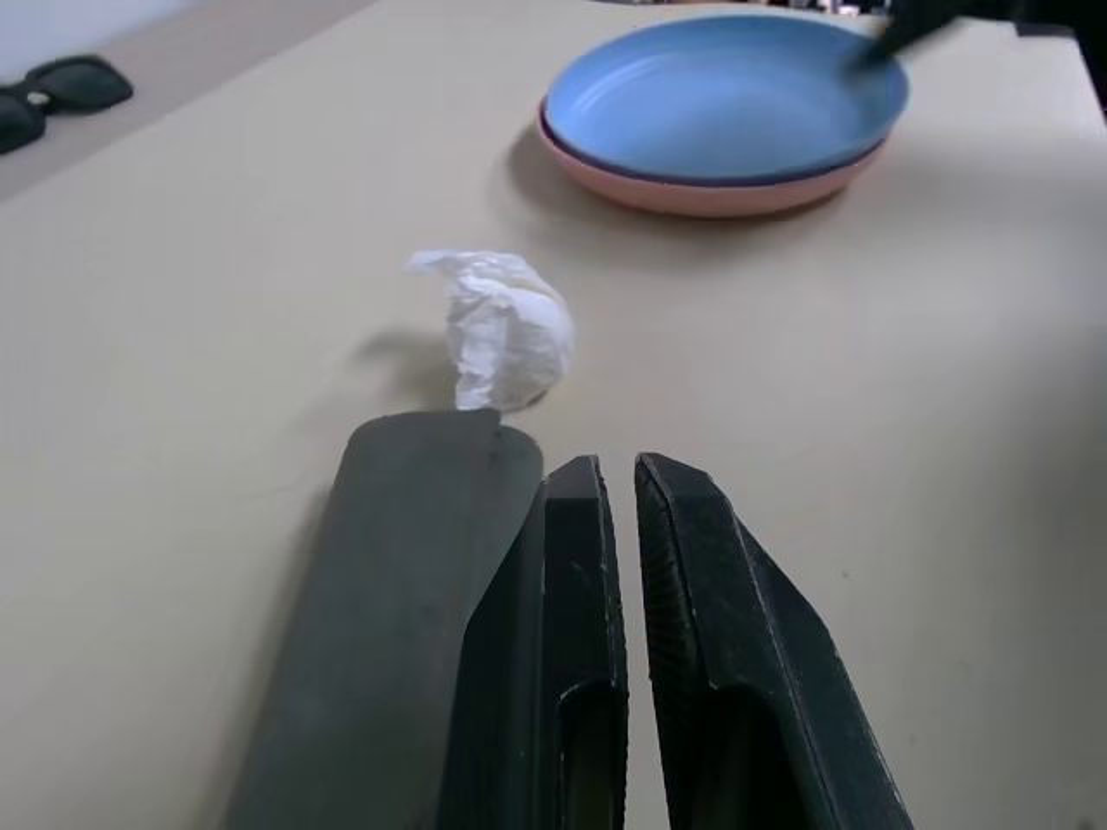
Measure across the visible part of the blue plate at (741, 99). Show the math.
Real size ≈ 18.2 cm
Endpoints: (547, 99), (907, 99)
Size in pixels = 907 − 547 = 360 px
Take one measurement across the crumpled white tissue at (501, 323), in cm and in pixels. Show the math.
Real size ≈ 5.7 cm
Endpoints: (479, 252), (527, 407)
Size in pixels = √((527 − 479)² + (407 − 252)²) = 162 px
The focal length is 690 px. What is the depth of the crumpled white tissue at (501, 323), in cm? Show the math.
Depth = focal length × real size ÷ size in pixels = 690 × 5.7 ÷ 162 = 24.3 cm
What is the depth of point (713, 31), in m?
0.418
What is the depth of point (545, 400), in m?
0.247
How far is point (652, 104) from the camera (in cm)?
39.5
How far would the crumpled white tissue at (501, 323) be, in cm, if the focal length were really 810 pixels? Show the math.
Depth = focal length × real size ÷ size in pixels = 810 × 5.7 ÷ 162 = 28.5 cm
